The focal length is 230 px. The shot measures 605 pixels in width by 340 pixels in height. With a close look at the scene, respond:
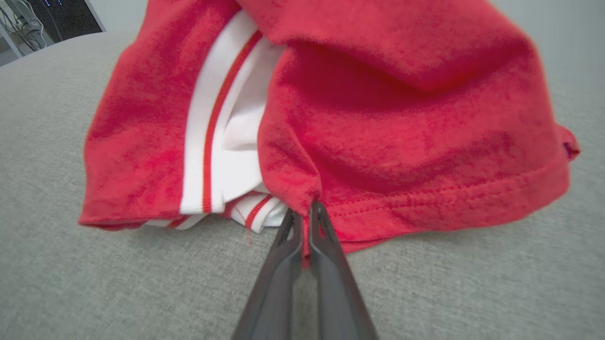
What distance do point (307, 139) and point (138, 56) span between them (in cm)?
6.6

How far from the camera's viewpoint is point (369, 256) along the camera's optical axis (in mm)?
95

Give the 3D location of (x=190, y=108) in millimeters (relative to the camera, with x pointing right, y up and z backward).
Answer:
(-44, 24, -94)

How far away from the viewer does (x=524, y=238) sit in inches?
3.83

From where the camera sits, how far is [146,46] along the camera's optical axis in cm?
8.1

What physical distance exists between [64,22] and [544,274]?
194.8 centimetres

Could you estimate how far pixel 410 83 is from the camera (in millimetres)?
78

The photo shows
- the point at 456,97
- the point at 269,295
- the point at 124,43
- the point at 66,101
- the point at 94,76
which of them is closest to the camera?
the point at 269,295

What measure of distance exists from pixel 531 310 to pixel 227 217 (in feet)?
0.408

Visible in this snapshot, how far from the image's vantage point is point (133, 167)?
86 mm

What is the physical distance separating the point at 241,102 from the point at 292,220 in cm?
5.4

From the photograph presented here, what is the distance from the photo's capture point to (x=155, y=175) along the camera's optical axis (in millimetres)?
89

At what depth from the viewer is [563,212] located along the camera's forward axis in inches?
4.13

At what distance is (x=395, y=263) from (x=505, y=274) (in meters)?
0.043

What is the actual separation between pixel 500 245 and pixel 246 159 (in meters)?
0.113

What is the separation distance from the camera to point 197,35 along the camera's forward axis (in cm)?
8.6

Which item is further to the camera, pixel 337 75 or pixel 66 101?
pixel 66 101

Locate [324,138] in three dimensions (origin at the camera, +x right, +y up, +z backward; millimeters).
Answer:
(9, 12, -90)

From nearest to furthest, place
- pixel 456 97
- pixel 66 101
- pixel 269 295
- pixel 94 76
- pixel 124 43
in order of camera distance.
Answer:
pixel 269 295, pixel 456 97, pixel 66 101, pixel 94 76, pixel 124 43

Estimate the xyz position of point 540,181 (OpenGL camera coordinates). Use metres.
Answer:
(0.080, -0.004, -0.075)

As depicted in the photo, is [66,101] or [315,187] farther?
[66,101]

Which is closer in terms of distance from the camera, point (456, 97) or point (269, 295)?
point (269, 295)

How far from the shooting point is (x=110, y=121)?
0.270ft
